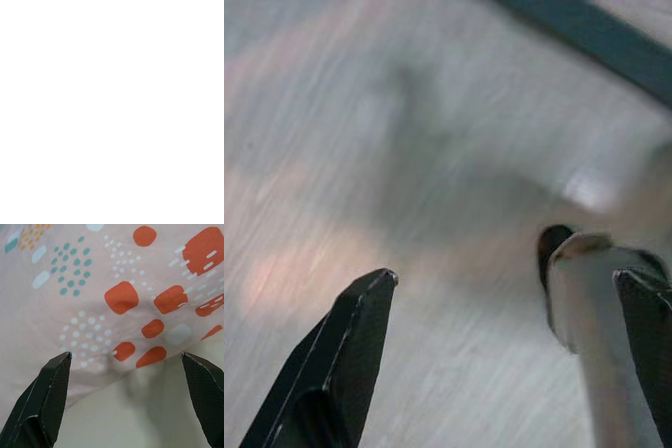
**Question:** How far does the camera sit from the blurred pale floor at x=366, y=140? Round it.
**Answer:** Around 66 cm.

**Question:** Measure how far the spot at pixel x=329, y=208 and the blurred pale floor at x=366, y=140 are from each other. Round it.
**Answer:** Around 14 cm.

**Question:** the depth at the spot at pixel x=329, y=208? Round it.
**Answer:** Around 69 cm.

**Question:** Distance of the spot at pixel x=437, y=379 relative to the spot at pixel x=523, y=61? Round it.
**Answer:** Around 57 cm.

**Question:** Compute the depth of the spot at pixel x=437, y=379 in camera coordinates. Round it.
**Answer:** Around 70 cm.

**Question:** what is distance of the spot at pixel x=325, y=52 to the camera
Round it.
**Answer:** Around 66 cm.

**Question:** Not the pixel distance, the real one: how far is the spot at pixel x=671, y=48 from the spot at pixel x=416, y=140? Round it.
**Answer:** Around 43 cm.

